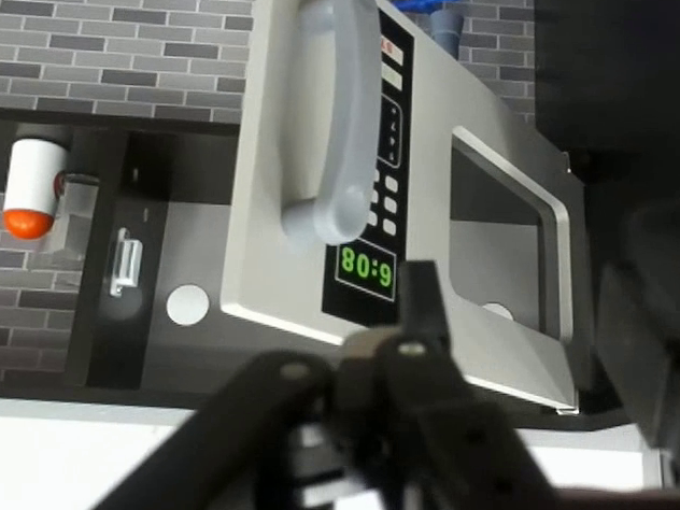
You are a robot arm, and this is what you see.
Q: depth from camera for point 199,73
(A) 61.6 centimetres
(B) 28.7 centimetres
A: (A)
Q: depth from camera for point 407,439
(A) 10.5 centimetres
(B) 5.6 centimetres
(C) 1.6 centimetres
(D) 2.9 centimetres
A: (A)
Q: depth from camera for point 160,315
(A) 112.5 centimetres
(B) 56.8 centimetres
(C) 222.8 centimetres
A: (B)
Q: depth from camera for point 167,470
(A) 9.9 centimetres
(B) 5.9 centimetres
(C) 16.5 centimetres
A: (A)
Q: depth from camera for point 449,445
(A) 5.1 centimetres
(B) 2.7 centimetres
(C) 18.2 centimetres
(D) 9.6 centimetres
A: (D)
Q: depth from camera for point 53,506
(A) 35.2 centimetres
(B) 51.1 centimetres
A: (B)
